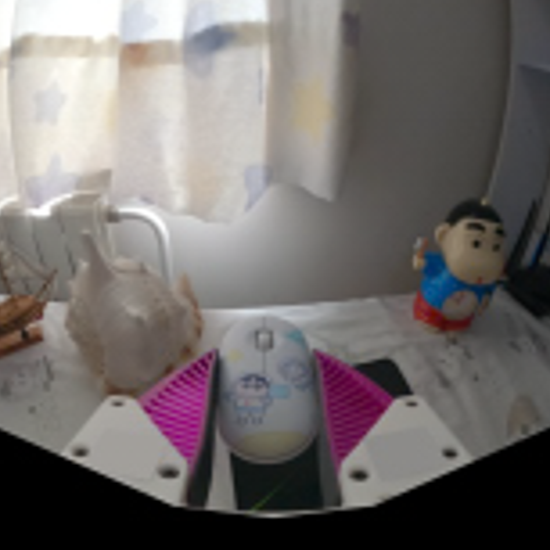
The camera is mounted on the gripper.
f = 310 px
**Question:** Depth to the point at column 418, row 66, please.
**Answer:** 0.505m.

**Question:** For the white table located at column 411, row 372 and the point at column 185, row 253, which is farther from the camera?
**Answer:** The point at column 185, row 253.

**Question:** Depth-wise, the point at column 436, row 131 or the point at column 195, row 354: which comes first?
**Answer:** The point at column 195, row 354.

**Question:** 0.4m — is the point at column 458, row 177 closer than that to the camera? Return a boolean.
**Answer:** False

